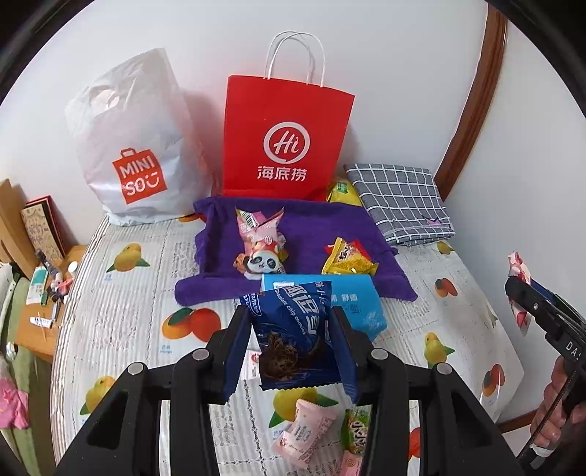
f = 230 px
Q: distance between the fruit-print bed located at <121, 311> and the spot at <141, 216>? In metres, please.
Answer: 0.206 m
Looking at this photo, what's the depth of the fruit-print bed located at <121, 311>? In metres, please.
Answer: 0.254 m
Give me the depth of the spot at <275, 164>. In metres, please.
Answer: 0.404 m
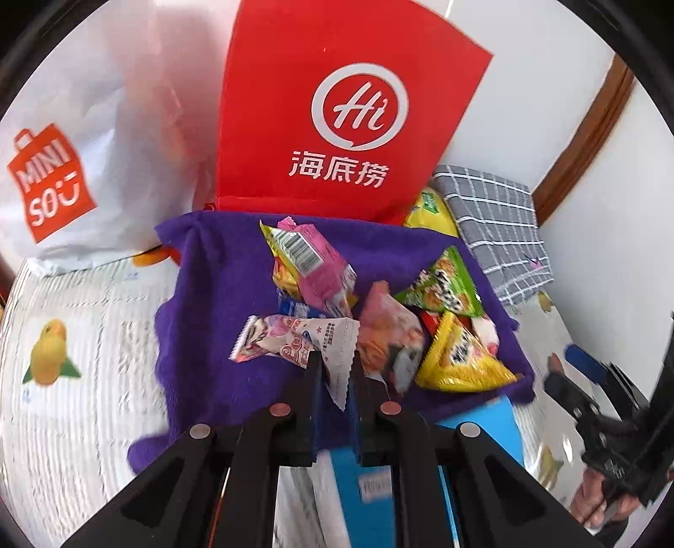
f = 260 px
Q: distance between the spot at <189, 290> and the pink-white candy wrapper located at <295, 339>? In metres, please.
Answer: 0.095 m
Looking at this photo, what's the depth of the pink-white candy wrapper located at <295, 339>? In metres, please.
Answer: 0.142 m
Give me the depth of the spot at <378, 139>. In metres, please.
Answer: 0.203 m
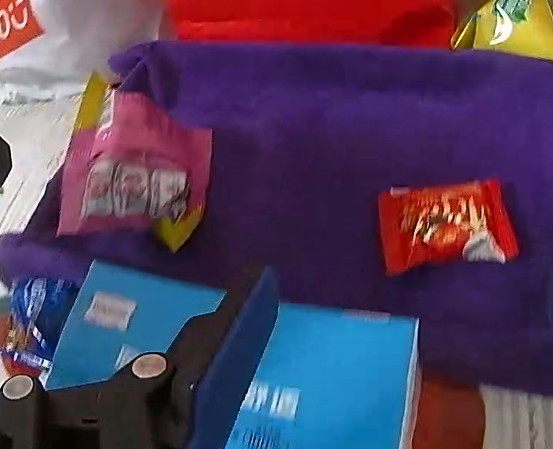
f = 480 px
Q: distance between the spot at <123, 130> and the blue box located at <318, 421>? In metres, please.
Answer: 0.183 m
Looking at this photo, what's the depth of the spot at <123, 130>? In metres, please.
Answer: 0.260 m
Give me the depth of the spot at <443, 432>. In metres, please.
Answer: 0.201 m
